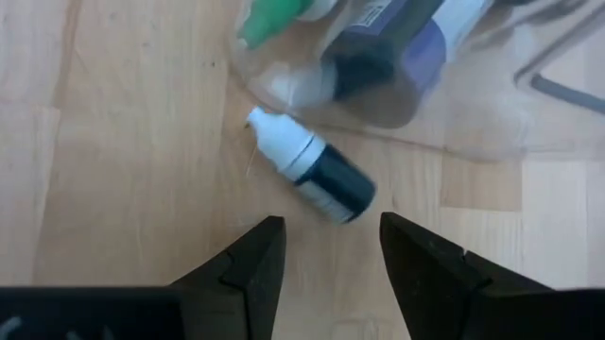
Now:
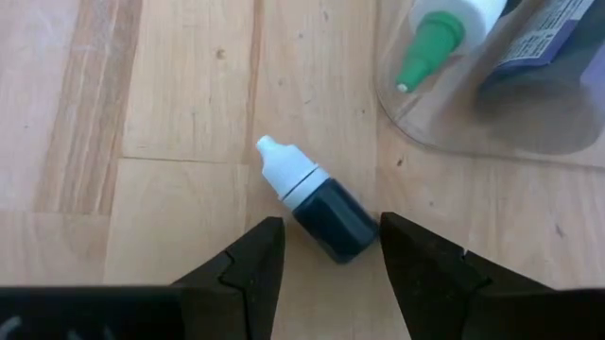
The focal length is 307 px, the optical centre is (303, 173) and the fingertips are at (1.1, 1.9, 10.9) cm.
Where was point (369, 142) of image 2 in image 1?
[216, 99]
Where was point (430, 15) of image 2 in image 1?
out of view
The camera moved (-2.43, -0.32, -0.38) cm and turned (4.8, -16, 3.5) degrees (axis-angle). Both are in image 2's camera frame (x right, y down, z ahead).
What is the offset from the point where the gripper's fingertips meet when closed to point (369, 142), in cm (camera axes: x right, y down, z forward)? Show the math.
Same point in image 1: (216, 99)
Lens distortion: small
Without the rotation = (216, 99) rotated by (-4.8, 16, -3.5) degrees = (301, 131)
Disparity in x = 301 − 369 = -68 px
Pixels from centre = 301 − 303 = -2 px
Depth = (focal length × move right − pixels from centre × move ahead) / disparity = (307 × (-2.43) − (-2) × (-0.38)) / (-68) = (-746.01 − 0.76) / (-68) = -746.77 / (-68) = 11.0 cm
Right of the camera = (x − centre x) × depth / focal length = (369 − 303) × 11.0 / 307 = 2.4 cm
Down from the camera = (y − centre y) × depth / focal length = (142 − 173) × 11.0 / 307 = -1.1 cm
Offset = (right, down, depth) − fingertips = (2.4, -1.1, 11.0) − (1.1, 1.9, 10.9) = (1.3, -3.0, 0.1) cm
Is that point where the fingertips would close? no
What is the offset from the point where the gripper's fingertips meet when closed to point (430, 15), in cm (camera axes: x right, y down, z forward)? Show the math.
Same point in image 1: out of view, so can't triangulate
Depth by eye ≈ 9.7 cm
Right of the camera = (x − centre x) × depth / focal length = (430 − 303) × 9.7 / 307 = 4.0 cm
Down from the camera = (y − centre y) × depth / focal length = (15 − 173) × 9.7 / 307 = -5.0 cm
Offset = (right, down, depth) − fingertips = (4.0, -5.0, 9.7) − (1.1, 1.9, 10.9) = (2.9, -6.9, -1.2) cm
Is that point where the fingertips would close? no
